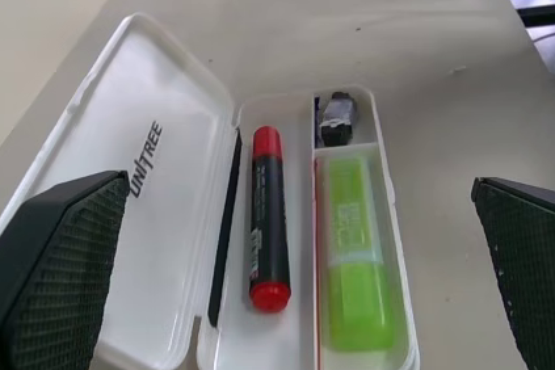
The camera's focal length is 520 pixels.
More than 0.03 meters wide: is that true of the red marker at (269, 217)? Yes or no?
no
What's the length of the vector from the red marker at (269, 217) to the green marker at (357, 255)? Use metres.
0.046 meters
